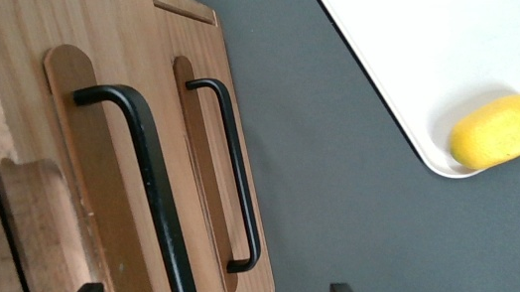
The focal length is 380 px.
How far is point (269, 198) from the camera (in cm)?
45.3
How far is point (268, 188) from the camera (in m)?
0.451
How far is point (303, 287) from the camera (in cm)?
46.5
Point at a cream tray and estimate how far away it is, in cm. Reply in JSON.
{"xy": [410, 0], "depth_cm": 36.1}
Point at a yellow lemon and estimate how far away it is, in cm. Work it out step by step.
Location: (498, 131)
Opposite edges: (486, 104), (513, 158)
Span in pixels = √((513 - 486)² + (158 - 104)²) = 60 px
Real span ≈ 5.1 cm
Depth = focal length × real span / span in pixels = 380 × 5.1 / 60 = 32.3 cm
